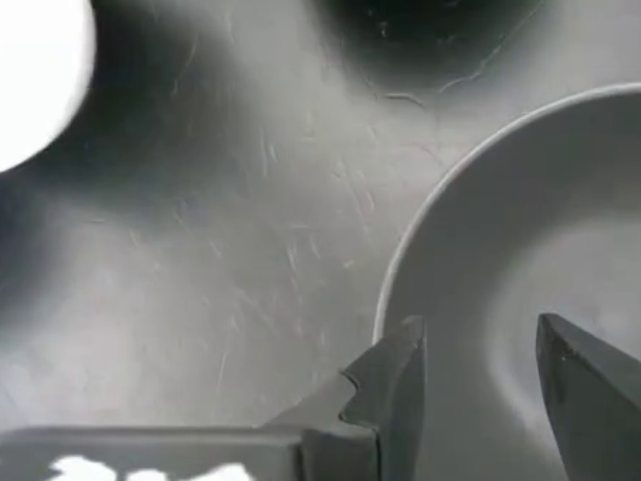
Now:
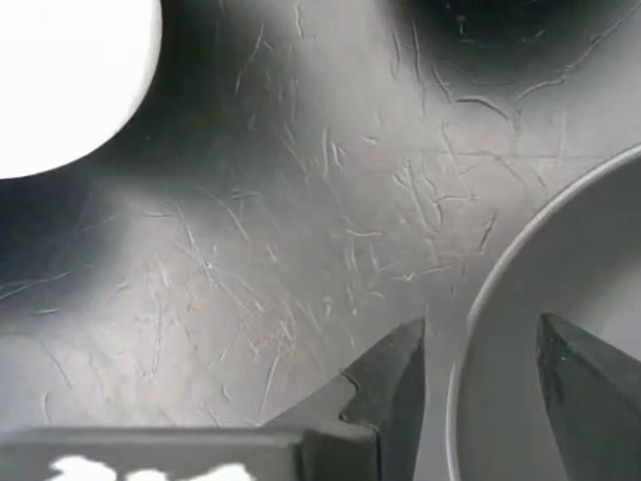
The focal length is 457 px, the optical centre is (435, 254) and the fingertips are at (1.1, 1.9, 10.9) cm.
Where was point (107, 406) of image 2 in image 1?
[51, 414]
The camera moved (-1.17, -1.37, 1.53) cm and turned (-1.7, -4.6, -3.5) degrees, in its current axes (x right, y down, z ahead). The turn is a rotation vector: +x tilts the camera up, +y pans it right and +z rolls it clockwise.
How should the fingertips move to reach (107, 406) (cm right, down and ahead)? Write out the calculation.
Same point in image 1: (51, 414)
Lens distortion: small
Corrected for the turn = (51, 414) rotated by (1.7, 4.6, 3.5) degrees = (105, 369)
Parallax in y = 369 − 406 = -37 px
Pixels from centre = 369 − 254 = 115 px
Depth = (focal length × move down − pixels from centre × move ahead) / parallax = (457 × (-1.37) − 115 × 1.53) / (-37) = (-626.09 − 175.95) / (-37) = -802.04 / (-37) = 21.7 cm
Right of the camera ≈ -15.8 cm
Down from the camera ≈ 7.3 cm
From the fingertips = (right, down, depth) − fingertips = (-15.8, 7.3, 21.7) − (1.1, 1.9, 10.9) = (-16.9, 5.4, 10.8) cm
Between the fingers? no
